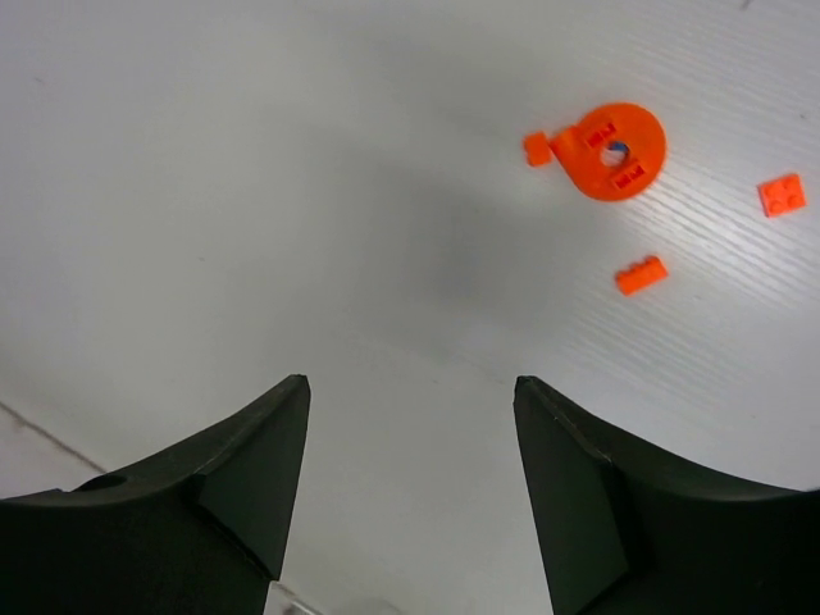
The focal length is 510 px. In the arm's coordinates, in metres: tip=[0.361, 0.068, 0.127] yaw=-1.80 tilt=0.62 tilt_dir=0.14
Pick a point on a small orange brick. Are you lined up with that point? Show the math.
Small orange brick: pixel (782, 195)
Going straight down, the gripper lands at: (477, 279)
Gap right in the picture ≈ 0.145 m
Gap up in the picture ≈ 0.049 m
Picture right, in the arm's axes = (cos(yaw), sin(yaw)) = (cos(-1.80), sin(-1.80)) = (-0.227, -0.974)
Picture up, in the arm's axes = (-sin(yaw), cos(yaw)) = (0.974, -0.227)
Move = gap right × picture right + gap up × picture up = 0.145 × (-0.227, -0.974) + 0.049 × (0.974, -0.227) = (0.015, -0.152) m
Target = tip + move = (0.361, 0.068) + (0.015, -0.152) = (0.376, -0.084) m
Distance to move = √(0.015² + (-0.152)²) = 0.153 m
Lined up (within 0.02 m)? 0.153 ≥ 0.02, so no
